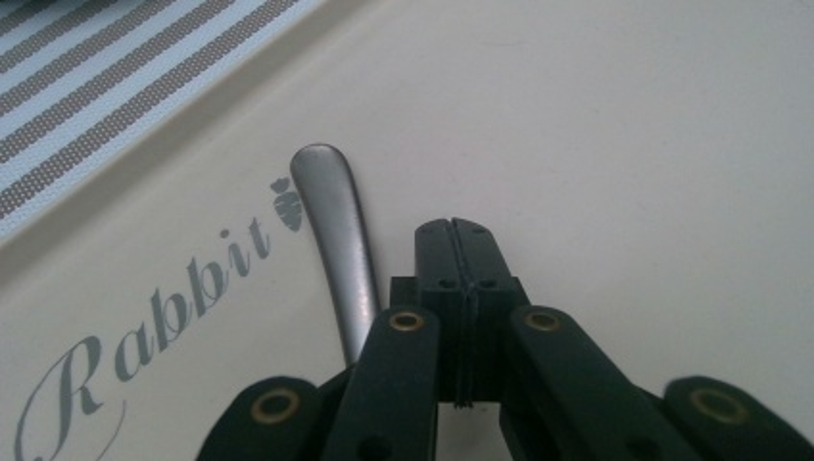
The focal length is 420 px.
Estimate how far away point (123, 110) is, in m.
0.156
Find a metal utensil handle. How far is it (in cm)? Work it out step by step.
Location: (331, 225)
Edges: (323, 257), (367, 244)
Span in pixels = √((367 − 323)² + (257 − 244)²) = 46 px
Real span ≈ 1.4 cm
Distance = focal length × real span / span in pixels = 420 × 1.4 / 46 = 12.8 cm
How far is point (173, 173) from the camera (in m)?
0.139
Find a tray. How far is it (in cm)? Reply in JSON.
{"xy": [622, 145], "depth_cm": 13.2}
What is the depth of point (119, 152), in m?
0.133
